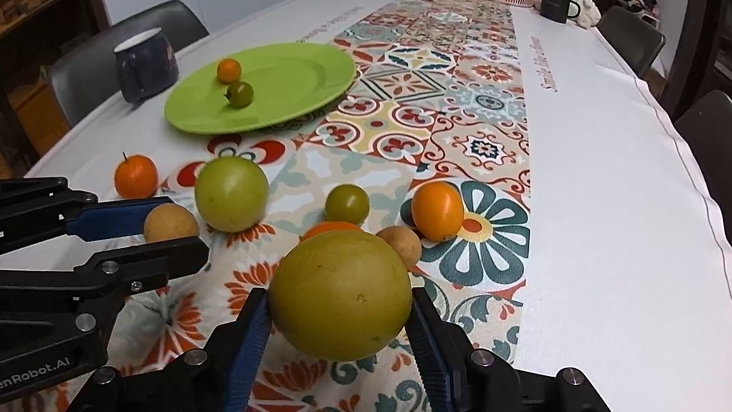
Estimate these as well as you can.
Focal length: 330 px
1. After a quarter turn clockwise of the image, which of the large yellow-green fruit at pixel [340, 295] or the green fruit at pixel [232, 188] lies closer to the right edge?
the green fruit
2. If the dark mug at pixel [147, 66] should be pushed toward the large yellow-green fruit at pixel [340, 295], do the fingers go on its right or left side in the camera image?
left
3. For an arm entering from the left edge of the camera's view, which of the large yellow-green fruit at pixel [340, 295] or the dark mug is first in line?
the dark mug
4. Would the claim 'the orange at pixel [437, 202] sits to the left of the green fruit at pixel [232, 188] from the camera's view' be a mistake?
yes
5. To move the green fruit at pixel [232, 188] away from the middle of the image, do I slide it right or left?
left
